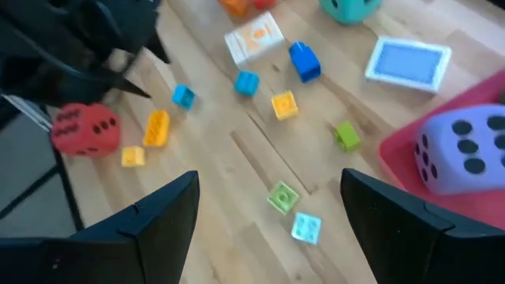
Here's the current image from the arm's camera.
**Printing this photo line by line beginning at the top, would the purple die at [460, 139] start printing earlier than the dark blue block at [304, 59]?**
no

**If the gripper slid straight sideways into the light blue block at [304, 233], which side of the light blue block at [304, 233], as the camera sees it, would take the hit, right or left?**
left

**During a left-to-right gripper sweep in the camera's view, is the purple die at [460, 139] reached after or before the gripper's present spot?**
after

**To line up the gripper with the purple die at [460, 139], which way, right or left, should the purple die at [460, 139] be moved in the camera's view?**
left

